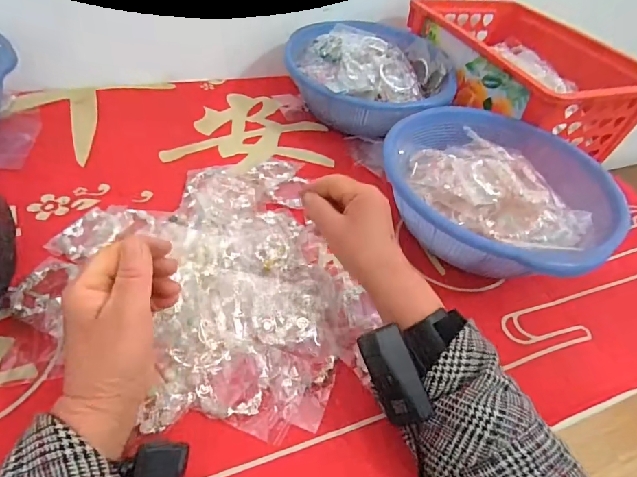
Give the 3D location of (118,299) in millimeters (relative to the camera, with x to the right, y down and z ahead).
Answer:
(-128, 39, 251)

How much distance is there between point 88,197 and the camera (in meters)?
0.466

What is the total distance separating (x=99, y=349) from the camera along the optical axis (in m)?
0.238

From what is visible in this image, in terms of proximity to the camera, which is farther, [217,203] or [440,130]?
[440,130]

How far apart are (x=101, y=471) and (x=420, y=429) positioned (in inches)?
8.08

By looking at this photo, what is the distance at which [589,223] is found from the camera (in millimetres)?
404

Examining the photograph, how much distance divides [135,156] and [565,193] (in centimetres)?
55.4

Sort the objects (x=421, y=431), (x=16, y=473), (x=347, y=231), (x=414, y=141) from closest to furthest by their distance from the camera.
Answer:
(x=16, y=473) → (x=421, y=431) → (x=347, y=231) → (x=414, y=141)

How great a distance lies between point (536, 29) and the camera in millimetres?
695

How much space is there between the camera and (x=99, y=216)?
433 millimetres

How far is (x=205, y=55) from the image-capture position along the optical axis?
81.5 cm

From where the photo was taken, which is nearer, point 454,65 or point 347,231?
point 347,231

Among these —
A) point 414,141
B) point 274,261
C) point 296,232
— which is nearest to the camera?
point 274,261

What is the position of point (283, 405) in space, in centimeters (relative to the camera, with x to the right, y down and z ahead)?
(-2.9, 13.8, 32.2)

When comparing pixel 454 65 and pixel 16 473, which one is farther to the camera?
pixel 454 65

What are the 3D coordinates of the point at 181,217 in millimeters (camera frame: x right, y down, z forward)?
(-153, -23, 436)

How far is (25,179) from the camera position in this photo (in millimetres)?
465

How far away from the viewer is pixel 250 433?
1.018ft

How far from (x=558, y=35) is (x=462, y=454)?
71.0cm

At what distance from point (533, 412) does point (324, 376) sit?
0.533ft

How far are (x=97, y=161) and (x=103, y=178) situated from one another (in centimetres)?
3.7

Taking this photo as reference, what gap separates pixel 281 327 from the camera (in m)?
0.359

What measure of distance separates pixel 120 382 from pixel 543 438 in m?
0.287
